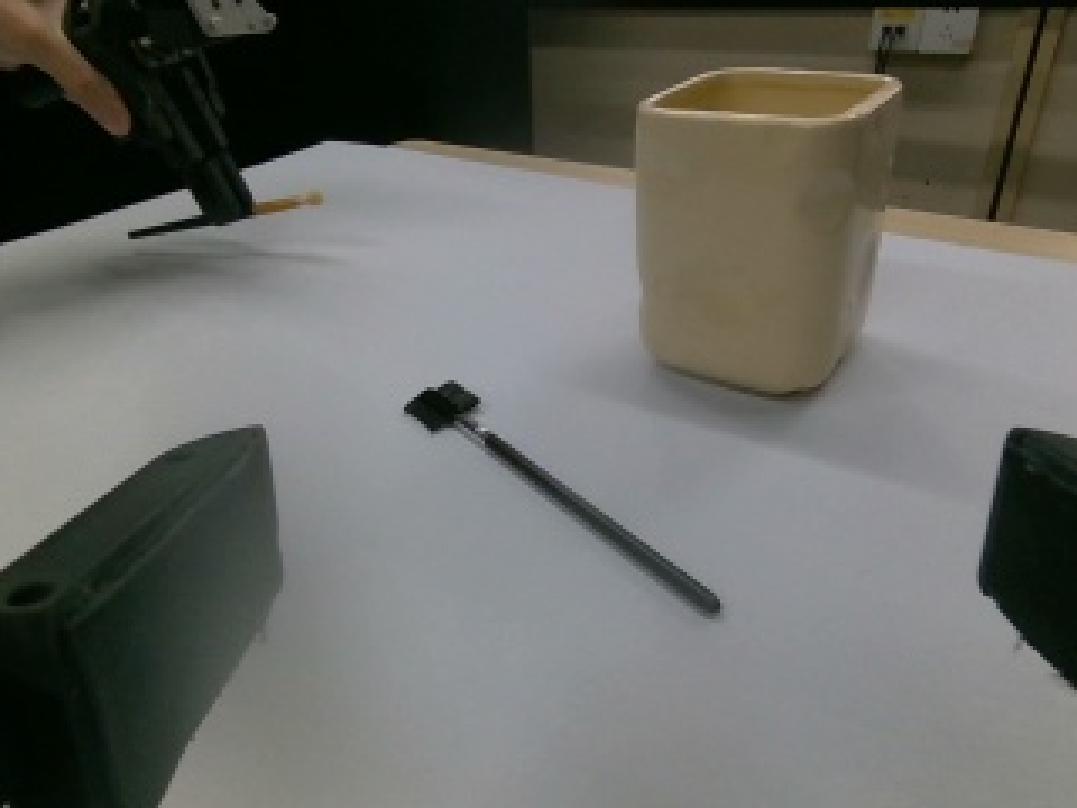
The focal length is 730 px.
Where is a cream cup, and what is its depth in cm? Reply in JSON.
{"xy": [762, 220], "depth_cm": 25.6}
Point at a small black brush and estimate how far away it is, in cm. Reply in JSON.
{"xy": [563, 493], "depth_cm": 25.7}
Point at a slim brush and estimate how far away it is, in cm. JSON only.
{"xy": [284, 207], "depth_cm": 53.1}
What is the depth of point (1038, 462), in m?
0.08
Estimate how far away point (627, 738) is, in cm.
18.2
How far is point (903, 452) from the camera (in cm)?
26.6
